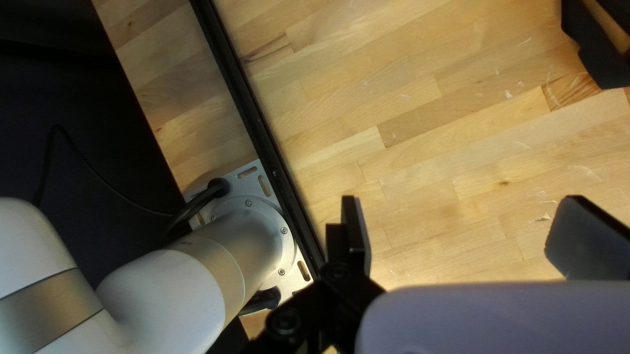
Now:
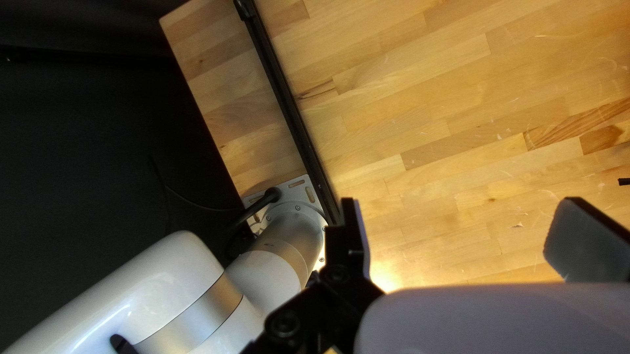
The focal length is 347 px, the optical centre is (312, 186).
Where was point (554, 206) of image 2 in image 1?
[593, 189]
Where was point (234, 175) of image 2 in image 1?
[174, 166]
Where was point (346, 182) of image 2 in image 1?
[310, 168]
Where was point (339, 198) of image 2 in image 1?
[302, 189]
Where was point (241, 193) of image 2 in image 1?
[183, 188]
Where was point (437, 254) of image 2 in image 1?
[434, 262]
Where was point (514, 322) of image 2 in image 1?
on the gripper
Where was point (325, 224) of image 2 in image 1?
[283, 224]
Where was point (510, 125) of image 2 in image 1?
[523, 76]
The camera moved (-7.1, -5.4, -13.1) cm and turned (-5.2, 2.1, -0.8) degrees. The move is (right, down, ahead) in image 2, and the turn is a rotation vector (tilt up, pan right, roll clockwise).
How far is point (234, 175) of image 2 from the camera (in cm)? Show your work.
Same point in image 1: (174, 166)
Lens distortion: small
With the camera's turn undone = (174, 166) rotated by (5.2, -2.1, 0.8) degrees = (158, 132)
Shift in x = 158 - 234 = -76 px
Pixels from centre = 158 - 312 = -154 px
Depth = (focal length * move right - pixels from centre * move ahead) / shift = (347 * (-7.1) - (-154) * (-13.1)) / (-76) = (-2463.7 - 2017.4) / (-76) = -4481.1 / (-76) = 59.0 cm
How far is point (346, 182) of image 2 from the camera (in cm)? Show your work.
Same point in image 1: (310, 168)
Lens distortion: small
With the camera's turn undone = (310, 168) rotated by (5.2, -2.1, 0.8) degrees = (298, 136)
Shift in x = 298 - 346 = -48 px
Pixels from centre = 298 - 312 = -14 px
Depth = (focal length * move right - pixels from centre * move ahead) / shift = (347 * (-7.1) - (-14) * (-13.1)) / (-48) = (-2463.7 - 183.4) / (-48) = -2647.1 / (-48) = 55.1 cm
